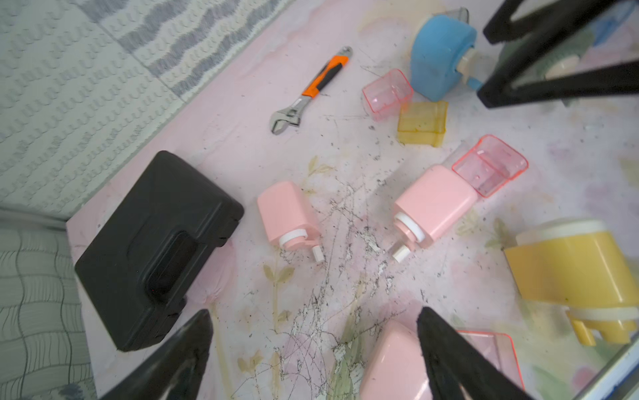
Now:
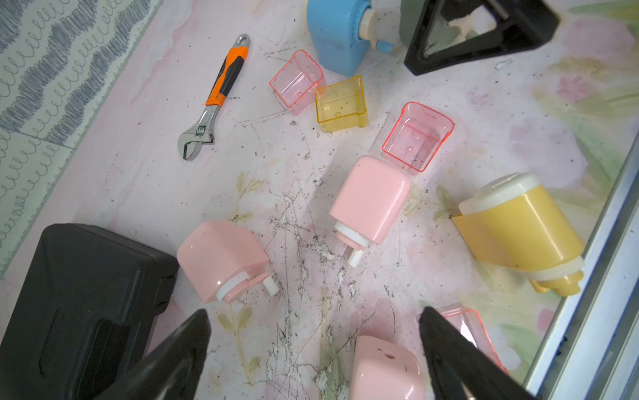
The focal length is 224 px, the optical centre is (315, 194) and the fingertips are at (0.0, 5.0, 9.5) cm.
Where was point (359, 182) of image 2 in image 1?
[430, 183]
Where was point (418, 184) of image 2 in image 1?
[477, 211]
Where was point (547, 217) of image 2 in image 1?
[611, 261]
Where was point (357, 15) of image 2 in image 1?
[461, 51]
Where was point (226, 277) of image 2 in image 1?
[292, 227]
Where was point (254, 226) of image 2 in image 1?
[315, 202]
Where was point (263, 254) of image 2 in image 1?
[318, 226]
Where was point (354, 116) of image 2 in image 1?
[432, 134]
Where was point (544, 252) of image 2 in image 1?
[601, 290]
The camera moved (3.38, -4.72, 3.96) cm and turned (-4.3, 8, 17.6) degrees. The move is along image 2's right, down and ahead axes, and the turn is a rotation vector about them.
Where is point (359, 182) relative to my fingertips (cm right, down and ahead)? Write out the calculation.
Match in image 1: (430, 183)
Lens distortion: small
Without the rotation = (430, 183) rotated by (4.3, -8, -17.6) degrees = (384, 139)
Parallax in y = 139 - 182 = -43 px
Pixels from centre = 139 - 194 = -55 px
Depth = (focal length × move down - pixels from centre × move ahead) / parallax = (224 × (-4.72) - (-55) × 3.96) / (-43) = (-1057.28 - (-217.8)) / (-43) = -839.48 / (-43) = 19.5 cm
Right of the camera ≈ 3.8 cm
Down from the camera ≈ -0.9 cm
From the fingertips = (right, down, depth) - fingertips = (3.8, -0.9, 19.5) - (0.0, 5.0, 9.5) = (3.8, -5.9, 10.0) cm
Between the fingers? no
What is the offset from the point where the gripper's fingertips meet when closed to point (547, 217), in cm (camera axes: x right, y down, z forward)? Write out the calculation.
Match in image 1: (611, 261)
Lens distortion: small
Without the rotation = (611, 261) rotated by (4.3, -8, -17.6) degrees = (540, 161)
Parallax in y = 161 - 217 = -56 px
Pixels from centre = 161 - 194 = -33 px
Depth = (focal length × move down - pixels from centre × move ahead) / parallax = (224 × (-4.72) - (-33) × 3.96) / (-56) = (-1057.28 - (-130.68)) / (-56) = -926.6 / (-56) = 16.5 cm
Right of the camera = (x - centre x) × depth / focal length = (547 - 315) × 16.5 / 224 = 17.1 cm
Down from the camera = (y - centre y) × depth / focal length = (217 - 194) × 16.5 / 224 = 1.7 cm
From the fingertips = (right, down, depth) - fingertips = (17.1, 1.7, 16.5) - (0.0, 5.0, 9.5) = (17.1, -3.3, 7.0) cm
Between the fingers? no
